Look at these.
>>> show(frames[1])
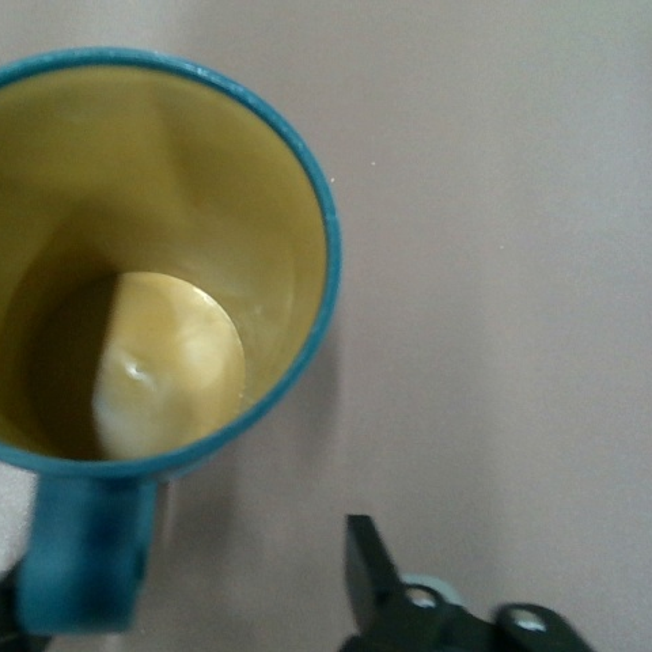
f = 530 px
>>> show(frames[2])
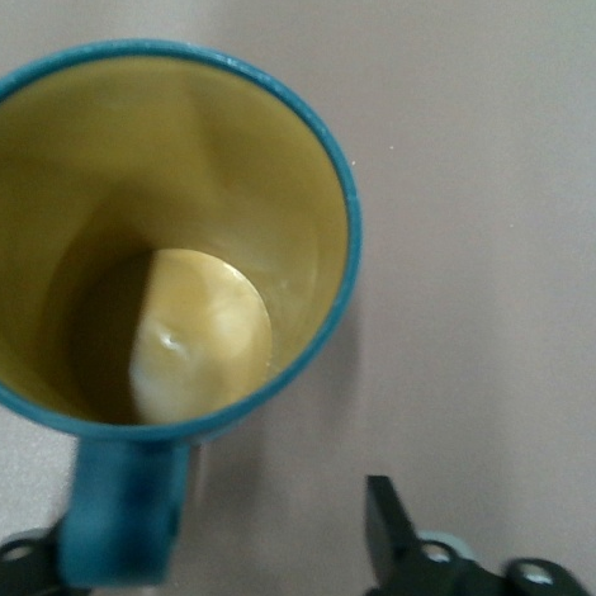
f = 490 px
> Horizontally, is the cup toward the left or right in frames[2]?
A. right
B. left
B
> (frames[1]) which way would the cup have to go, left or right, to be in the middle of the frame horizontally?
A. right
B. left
A
